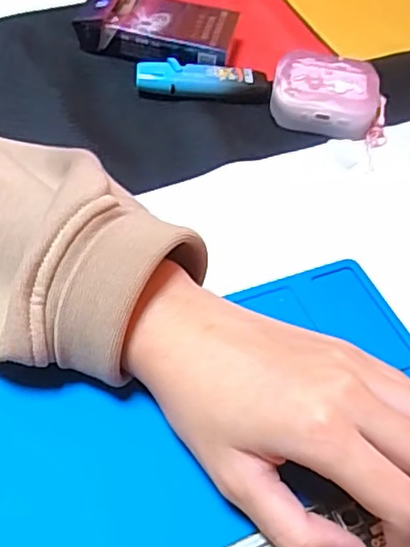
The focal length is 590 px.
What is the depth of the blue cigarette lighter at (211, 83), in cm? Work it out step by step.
Endpoints: (135, 76), (270, 84)
Physical size ≈ 8.7 cm
Size in the image = √((270 − 135)² + (84 − 76)²) = 135 px
Depth = focal length × physical size / size in the image = 590 × 8.7 / 135 = 38.0 cm
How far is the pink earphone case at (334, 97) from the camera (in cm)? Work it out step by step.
Endpoints: (269, 98), (384, 98)
Physical size ≈ 7.1 cm
Size in the image = 384 − 269 = 115 px
Depth = focal length × physical size / size in the image = 590 × 7.1 / 115 = 36.4 cm
